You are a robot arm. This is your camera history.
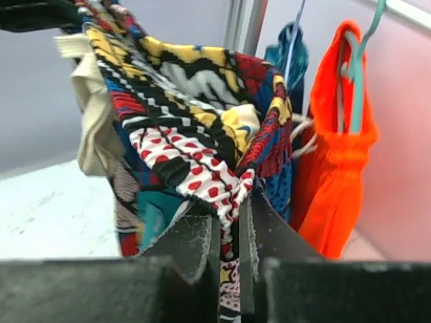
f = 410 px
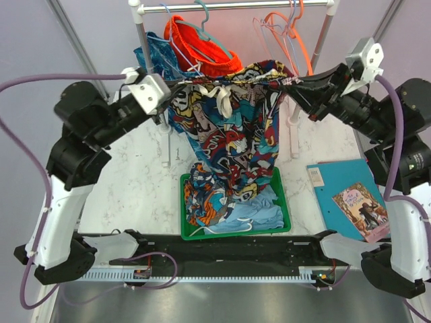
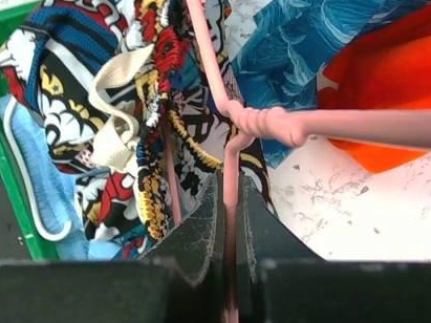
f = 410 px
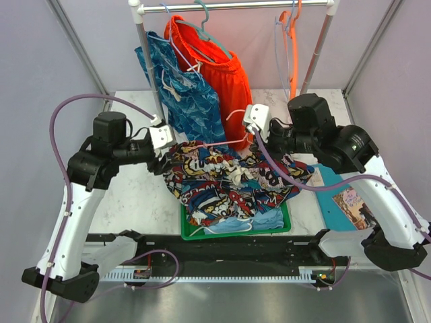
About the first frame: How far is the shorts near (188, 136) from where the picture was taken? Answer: about 13.8 centimetres
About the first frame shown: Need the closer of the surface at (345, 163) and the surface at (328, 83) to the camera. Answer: the surface at (345, 163)
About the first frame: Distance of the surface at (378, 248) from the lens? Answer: about 86.5 centimetres
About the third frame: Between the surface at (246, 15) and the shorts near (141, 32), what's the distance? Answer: about 35.8 centimetres
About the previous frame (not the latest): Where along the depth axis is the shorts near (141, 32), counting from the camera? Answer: about 20.3 centimetres
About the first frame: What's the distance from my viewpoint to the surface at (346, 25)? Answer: about 55.9 centimetres
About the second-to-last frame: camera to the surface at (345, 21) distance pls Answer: about 29.3 centimetres
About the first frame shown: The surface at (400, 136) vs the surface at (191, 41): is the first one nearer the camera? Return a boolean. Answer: true
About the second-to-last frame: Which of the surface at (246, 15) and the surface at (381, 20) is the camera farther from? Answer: the surface at (246, 15)
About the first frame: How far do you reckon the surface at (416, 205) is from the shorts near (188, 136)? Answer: about 73.1 centimetres
